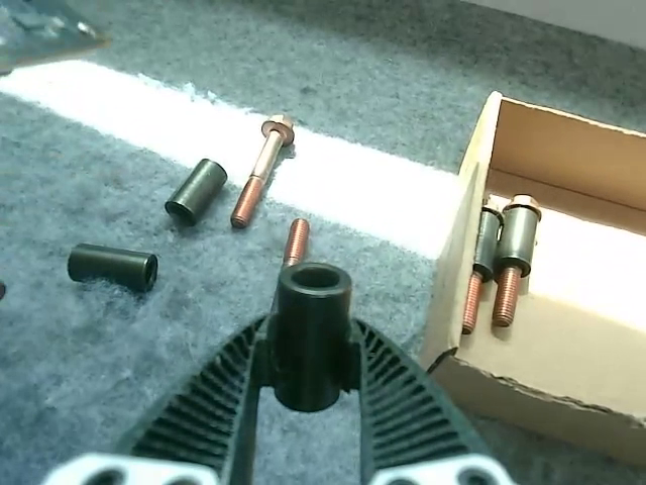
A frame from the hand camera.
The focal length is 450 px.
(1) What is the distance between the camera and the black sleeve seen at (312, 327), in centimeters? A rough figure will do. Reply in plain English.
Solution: Estimated at 11 cm.
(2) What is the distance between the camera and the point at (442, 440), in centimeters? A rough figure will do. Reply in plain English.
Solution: Estimated at 8 cm.
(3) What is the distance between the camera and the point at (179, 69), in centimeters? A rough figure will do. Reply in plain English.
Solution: Estimated at 30 cm.
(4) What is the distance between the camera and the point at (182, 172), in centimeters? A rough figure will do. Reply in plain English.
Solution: Estimated at 25 cm.
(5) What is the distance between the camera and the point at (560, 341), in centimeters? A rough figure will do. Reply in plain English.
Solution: Estimated at 22 cm.
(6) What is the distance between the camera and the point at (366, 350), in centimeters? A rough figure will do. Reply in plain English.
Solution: Estimated at 11 cm.
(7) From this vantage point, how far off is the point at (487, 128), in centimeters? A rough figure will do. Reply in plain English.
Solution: The depth is 22 cm.
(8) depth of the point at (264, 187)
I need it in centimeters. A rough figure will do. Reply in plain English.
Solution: 25 cm from the camera.
